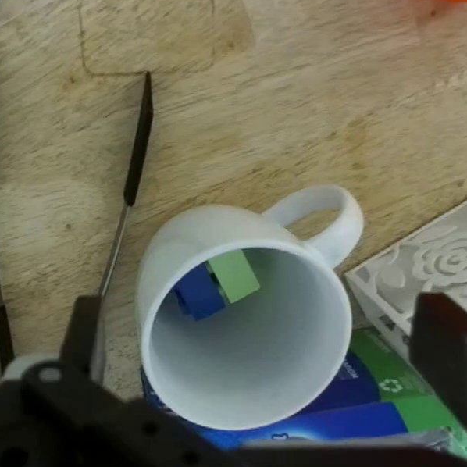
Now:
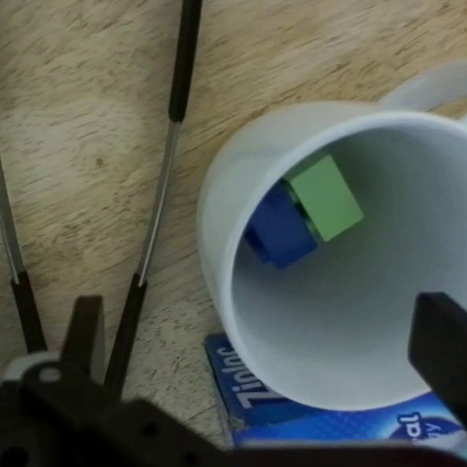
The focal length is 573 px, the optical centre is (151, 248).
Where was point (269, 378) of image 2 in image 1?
[173, 402]
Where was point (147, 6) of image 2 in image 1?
[112, 117]
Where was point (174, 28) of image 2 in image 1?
[132, 134]
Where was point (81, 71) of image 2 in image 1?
[59, 159]
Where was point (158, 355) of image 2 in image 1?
[103, 376]
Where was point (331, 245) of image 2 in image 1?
[234, 306]
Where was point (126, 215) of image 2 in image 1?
[86, 267]
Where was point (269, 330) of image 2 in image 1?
[181, 368]
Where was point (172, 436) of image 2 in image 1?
on the gripper
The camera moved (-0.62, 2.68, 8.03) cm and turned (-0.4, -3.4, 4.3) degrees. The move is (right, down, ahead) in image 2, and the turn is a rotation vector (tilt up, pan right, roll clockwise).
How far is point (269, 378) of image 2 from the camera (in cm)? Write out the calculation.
In image 1: (173, 402)
Lens distortion: small
Without the rotation = (173, 402) rotated by (0.4, 3.4, -4.3) degrees = (218, 395)
Disparity in x = 218 - 269 = -51 px
Pixels from centre = 218 - 151 = 67 px
Depth = (focal length * move right - pixels from centre * move ahead) / disparity = (573 * (-0.62) - 67 * 8.03) / (-51) = (-355.26 - 538.01) / (-51) = -893.27 / (-51) = 17.5 cm
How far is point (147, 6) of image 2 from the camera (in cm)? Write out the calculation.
In image 1: (112, 117)
Lens distortion: small
Without the rotation = (112, 117) rotated by (0.4, 3.4, -4.3) degrees = (136, 115)
Disparity in y = 115 - 6 = 109 px
Pixels from centre = 115 - 248 = -133 px
Depth = (focal length * move down - pixels from centre * move ahead) / disparity = (573 * 2.68 - (-133) * 8.03) / 109 = (1535.64 - (-1067.99)) / 109 = 2603.63 / 109 = 23.9 cm
